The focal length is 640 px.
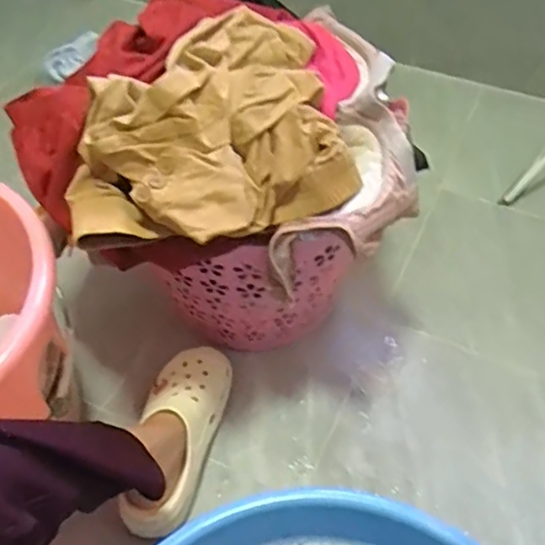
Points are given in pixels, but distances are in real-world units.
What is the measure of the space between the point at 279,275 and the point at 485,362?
1.292 feet

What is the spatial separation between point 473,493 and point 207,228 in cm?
49.8

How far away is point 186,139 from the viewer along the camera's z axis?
63.1 cm

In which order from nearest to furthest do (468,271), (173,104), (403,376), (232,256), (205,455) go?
(173,104), (232,256), (205,455), (403,376), (468,271)

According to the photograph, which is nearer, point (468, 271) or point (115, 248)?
point (115, 248)

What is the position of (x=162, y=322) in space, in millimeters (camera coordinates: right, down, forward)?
(-167, 75, 964)

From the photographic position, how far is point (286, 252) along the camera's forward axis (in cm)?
67.8

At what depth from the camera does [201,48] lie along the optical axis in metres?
0.64

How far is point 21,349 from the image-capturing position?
1.905 feet

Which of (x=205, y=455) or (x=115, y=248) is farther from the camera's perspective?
(x=205, y=455)

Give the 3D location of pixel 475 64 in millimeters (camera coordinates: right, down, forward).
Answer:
(398, -408, 1279)

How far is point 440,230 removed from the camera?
1.05 m

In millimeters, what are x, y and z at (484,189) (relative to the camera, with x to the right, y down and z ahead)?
(361, -140, 1101)

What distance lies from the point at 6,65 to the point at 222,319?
0.81 metres

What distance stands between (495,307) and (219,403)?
1.420ft

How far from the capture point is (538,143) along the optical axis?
112.6cm

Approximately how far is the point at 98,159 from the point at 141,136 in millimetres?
47

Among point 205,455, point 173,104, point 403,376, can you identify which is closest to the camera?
point 173,104

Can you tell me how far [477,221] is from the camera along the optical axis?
41.38 inches

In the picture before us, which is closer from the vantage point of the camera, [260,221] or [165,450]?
[260,221]

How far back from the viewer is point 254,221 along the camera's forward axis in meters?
0.65

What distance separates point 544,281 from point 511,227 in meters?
0.11

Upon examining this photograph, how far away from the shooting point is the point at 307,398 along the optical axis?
2.879 feet
